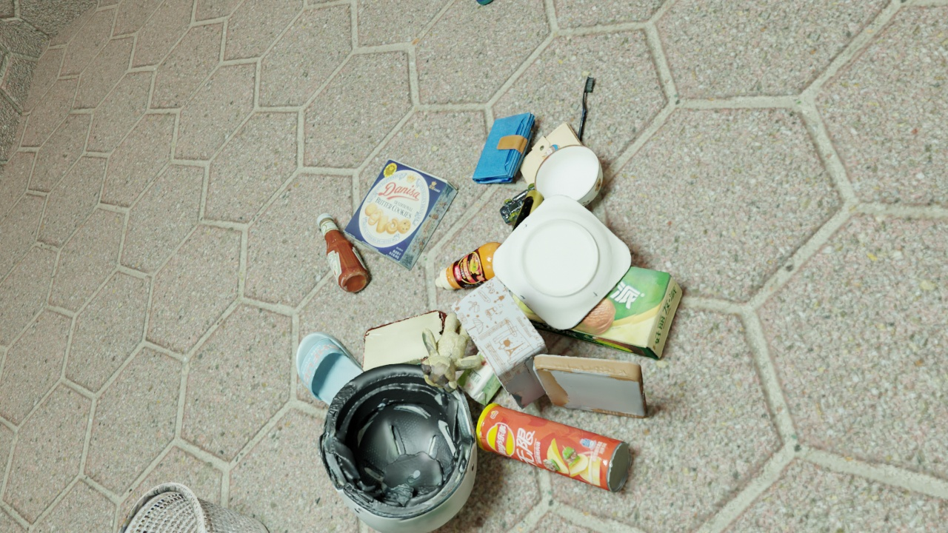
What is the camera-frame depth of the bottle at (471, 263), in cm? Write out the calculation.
Opposite edges: (435, 283), (500, 244)
True span across the view ~ 13.1 cm
Apparent span = sqrt((500 - 435)**2 + (283 - 244)**2) = 76 px
Focal length ~ 680 px
Depth = focal length * true span / apparent span = 680 * 13.1 / 76 = 117.2 cm
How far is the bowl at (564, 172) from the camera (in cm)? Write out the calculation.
Opposite edges: (535, 175), (602, 175)
True span across the view ~ 11.1 cm
Apparent span = 602 - 535 = 67 px
Depth = focal length * true span / apparent span = 680 * 11.1 / 67 = 112.7 cm
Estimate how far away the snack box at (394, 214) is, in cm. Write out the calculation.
Opposite edges: (425, 172), (377, 252)
True span across the view ~ 18.2 cm
Apparent span = sqrt((425 - 377)**2 + (252 - 172)**2) = 93 px
Depth = focal length * true span / apparent span = 680 * 18.2 / 93 = 133.1 cm
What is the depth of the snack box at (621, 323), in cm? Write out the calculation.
Opposite edges: (512, 296), (668, 334)
True span across the view ~ 23.9 cm
Apparent span = sqrt((668 - 512)**2 + (334 - 296)**2) = 161 px
Depth = focal length * true span / apparent span = 680 * 23.9 / 161 = 100.9 cm
